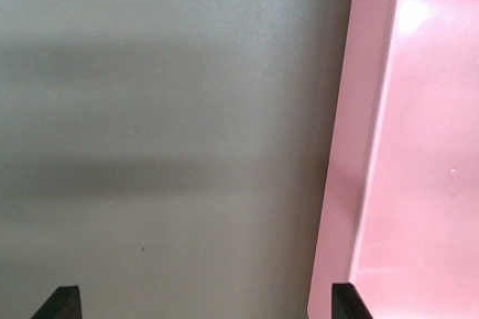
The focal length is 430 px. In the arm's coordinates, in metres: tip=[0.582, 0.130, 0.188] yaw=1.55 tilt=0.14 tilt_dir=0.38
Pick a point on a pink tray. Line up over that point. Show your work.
Pink tray: pixel (454, 217)
Spot straight below the gripper: (206, 153)
Error right in the picture ≈ 0.221 m
Error up in the picture ≈ -0.068 m
Picture right, in the arm's axes = (cos(yaw), sin(yaw)) = (cos(1.55), sin(1.55)) = (0.021, 1.000)
Picture up, in the arm's axes = (-sin(yaw), cos(yaw)) = (-1.000, 0.021)
Move = error right × picture right + error up × picture up = 0.221 × (0.021, 1.000) + (-0.068) × (-1.000, 0.021) = (0.073, 0.220) m
New position = tip + move = (0.582, 0.130) + (0.073, 0.220) = (0.655, 0.350) m
Length of the move = √(0.073² + 0.220²) = 0.232 m
Lined up before moving (within 0.02 m)? 0.232 ≥ 0.02, so no
